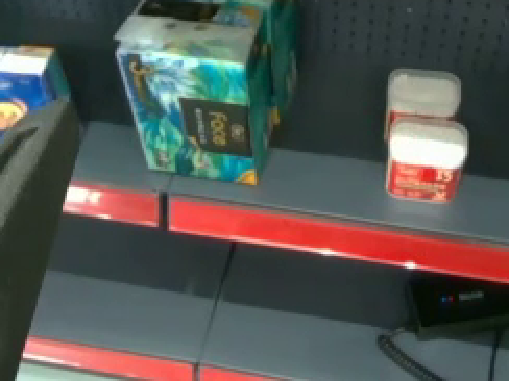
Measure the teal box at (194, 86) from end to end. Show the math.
Real size ≈ 18.9 cm
Opposite edges: (194, 3), (194, 175)
Size in pixels = 175 - 3 = 172 px
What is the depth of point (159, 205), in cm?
74.3
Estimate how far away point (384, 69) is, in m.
0.883
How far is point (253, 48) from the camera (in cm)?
65.1
